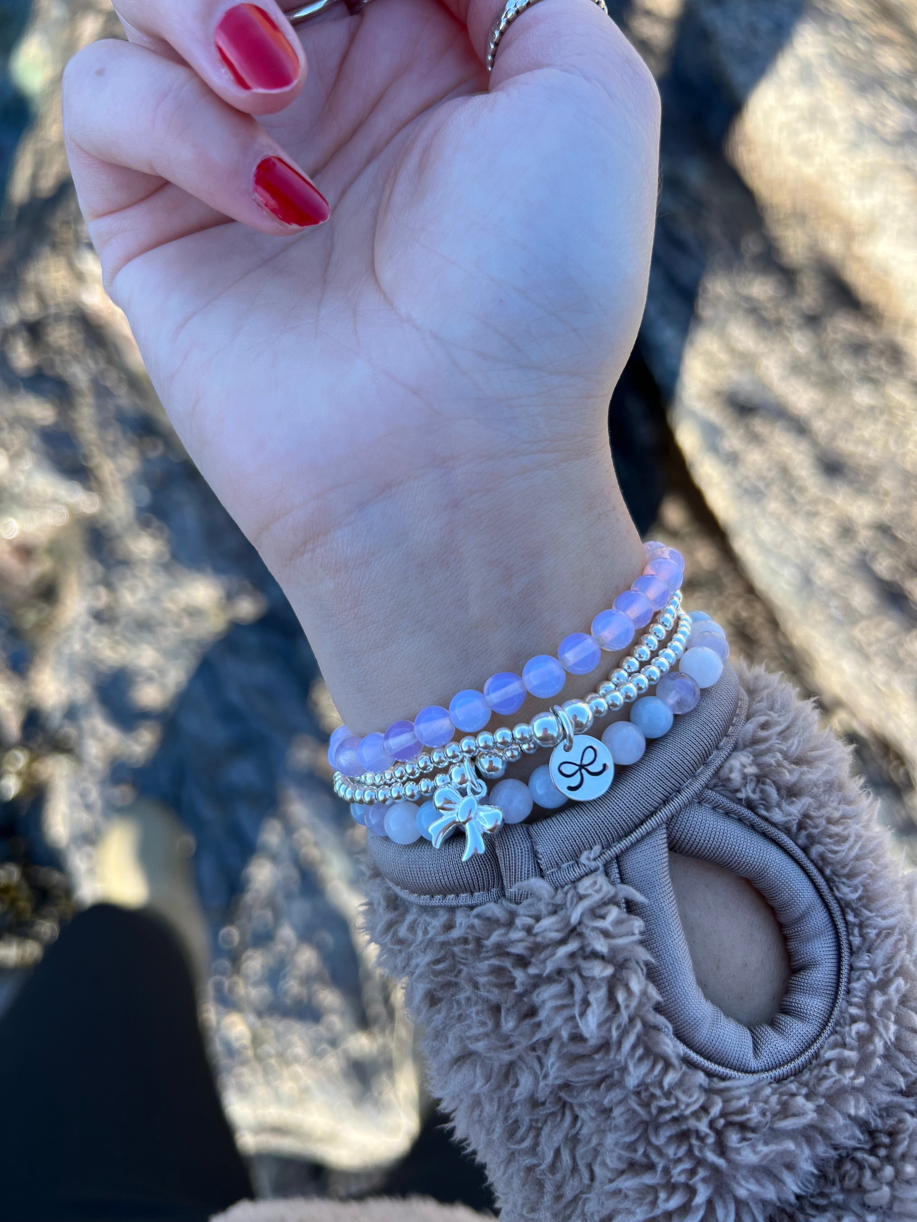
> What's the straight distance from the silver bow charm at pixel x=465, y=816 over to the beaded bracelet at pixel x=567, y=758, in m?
0.018 m
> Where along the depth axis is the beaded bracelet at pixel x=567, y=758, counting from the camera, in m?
0.144 m
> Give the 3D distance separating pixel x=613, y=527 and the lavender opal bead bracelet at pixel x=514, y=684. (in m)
0.035 m
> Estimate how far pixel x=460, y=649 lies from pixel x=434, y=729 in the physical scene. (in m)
0.015 m
